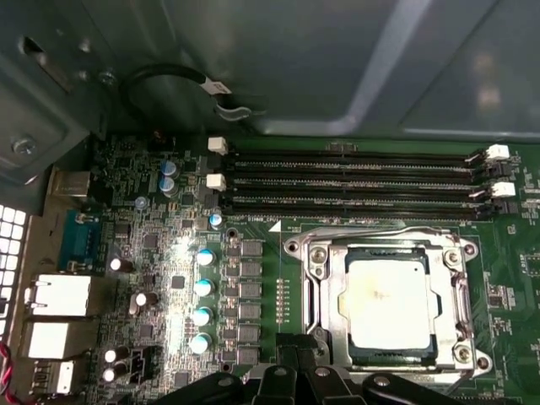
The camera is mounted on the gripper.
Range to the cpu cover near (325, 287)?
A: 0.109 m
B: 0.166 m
B
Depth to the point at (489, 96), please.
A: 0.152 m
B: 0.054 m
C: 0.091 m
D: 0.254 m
A
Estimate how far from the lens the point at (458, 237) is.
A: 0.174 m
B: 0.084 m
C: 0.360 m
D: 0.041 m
A
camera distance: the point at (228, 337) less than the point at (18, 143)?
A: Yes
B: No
B
